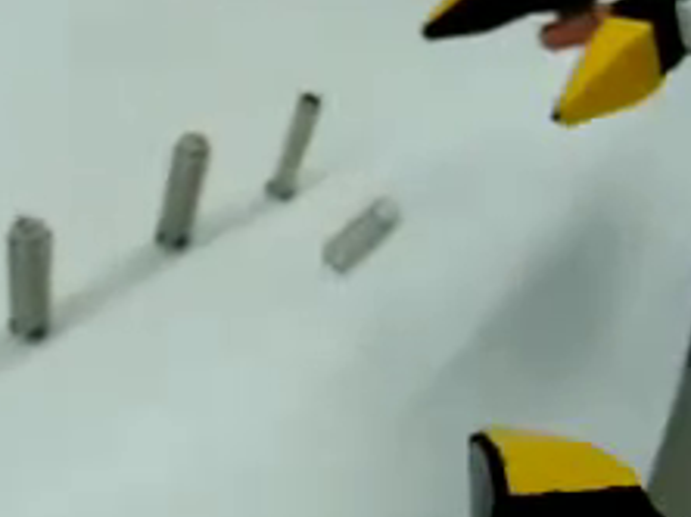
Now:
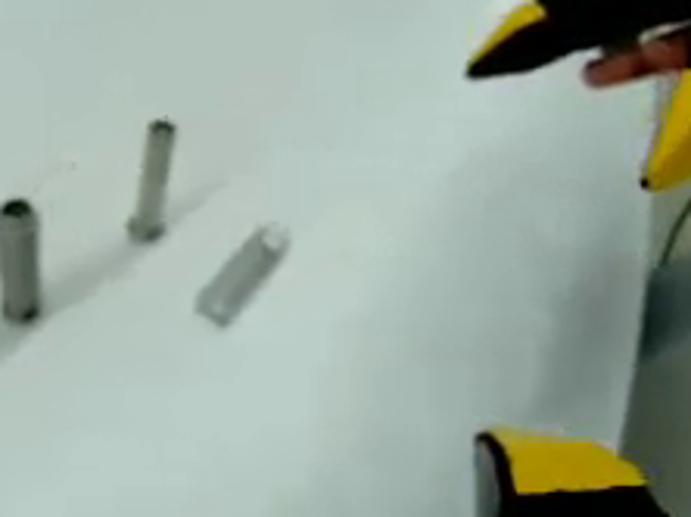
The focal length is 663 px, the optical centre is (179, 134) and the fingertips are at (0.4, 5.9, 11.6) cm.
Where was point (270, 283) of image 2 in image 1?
[382, 248]
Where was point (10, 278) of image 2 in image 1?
[171, 205]
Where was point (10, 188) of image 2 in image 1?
[184, 125]
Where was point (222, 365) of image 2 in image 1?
[341, 305]
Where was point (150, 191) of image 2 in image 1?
[291, 155]
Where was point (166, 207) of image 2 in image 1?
[300, 173]
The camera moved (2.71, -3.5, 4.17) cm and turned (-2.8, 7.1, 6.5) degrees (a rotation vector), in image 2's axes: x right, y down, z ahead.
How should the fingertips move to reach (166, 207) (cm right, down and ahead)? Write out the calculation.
In image 1: (300, 173)
Lens distortion: small
Without the rotation = (300, 173) rotated by (2.8, -7.1, -6.5) degrees = (218, 131)
Disparity in y = 131 - 207 = -76 px
Pixels from centre = 131 - 134 = -3 px
Depth = (focal length × move down - pixels from centre × move ahead) / disparity = (663 × (-3.5) - (-3) × 4.17) / (-76) = (-2320.5 - (-12.51)) / (-76) = -2307.99 / (-76) = 30.4 cm
Right of the camera = (x - centre x) × depth / focal length = (166 - 179) × 30.4 / 663 = -0.6 cm
Down from the camera = (y - centre y) × depth / focal length = (207 - 134) × 30.4 / 663 = 3.3 cm
Offset = (right, down, depth) - fingertips = (-0.6, 3.3, 30.4) - (0.4, 5.9, 11.6) = (-1.0, -2.6, 18.8) cm
Between the fingers? no
